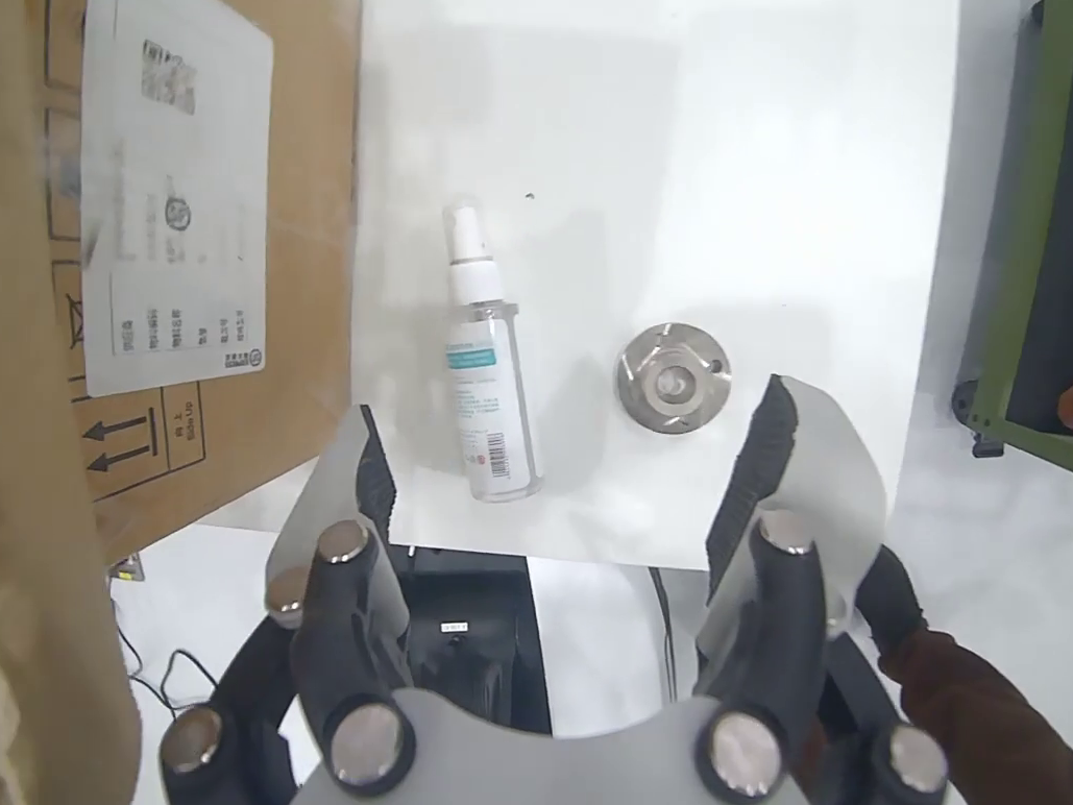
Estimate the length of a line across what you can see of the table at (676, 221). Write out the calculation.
Physical span ≈ 28.4 cm
Endpoints: (360, 221), (939, 221)
Span in the image = 939 - 360 = 579 px
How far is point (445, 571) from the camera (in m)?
0.74
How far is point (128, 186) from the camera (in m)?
0.14
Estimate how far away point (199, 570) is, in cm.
110.6
